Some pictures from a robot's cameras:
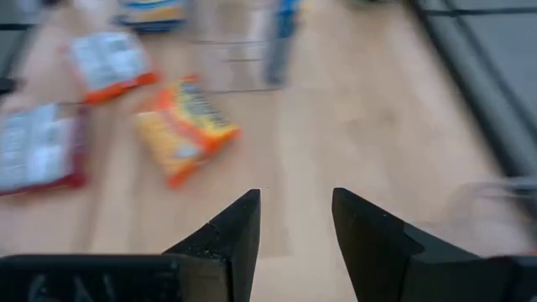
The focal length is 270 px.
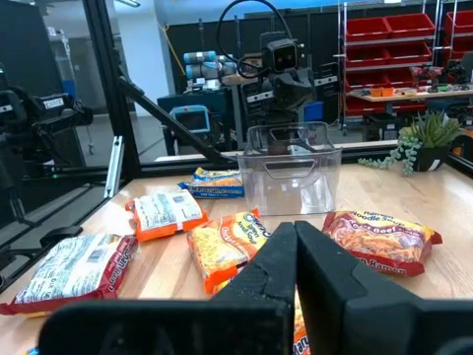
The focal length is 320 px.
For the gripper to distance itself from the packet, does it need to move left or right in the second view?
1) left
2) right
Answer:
1)
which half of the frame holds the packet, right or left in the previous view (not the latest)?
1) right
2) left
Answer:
2)
